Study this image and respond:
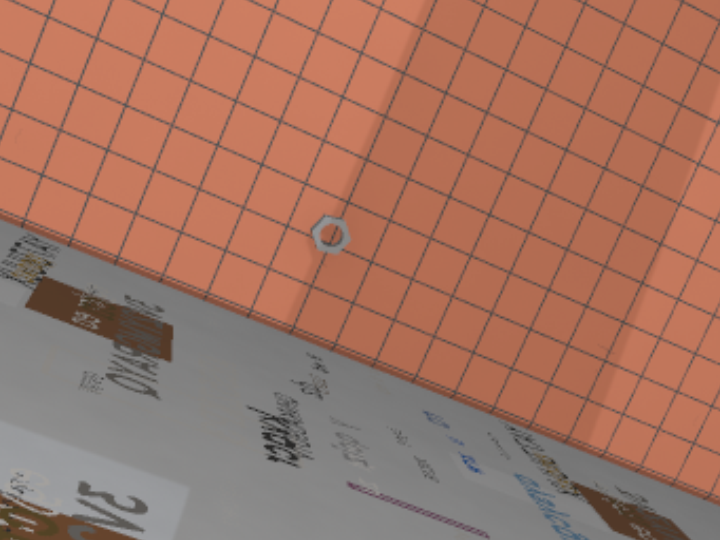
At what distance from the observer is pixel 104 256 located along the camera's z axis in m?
0.358

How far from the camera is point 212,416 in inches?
24.60

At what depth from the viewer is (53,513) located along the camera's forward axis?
0.430 m

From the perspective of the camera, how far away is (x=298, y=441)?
646mm

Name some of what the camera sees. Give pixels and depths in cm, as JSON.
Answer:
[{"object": "nut", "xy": [336, 245], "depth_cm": 36.0}]

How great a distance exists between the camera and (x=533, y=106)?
36.5cm

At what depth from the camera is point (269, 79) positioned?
0.355 meters

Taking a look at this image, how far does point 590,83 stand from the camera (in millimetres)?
366
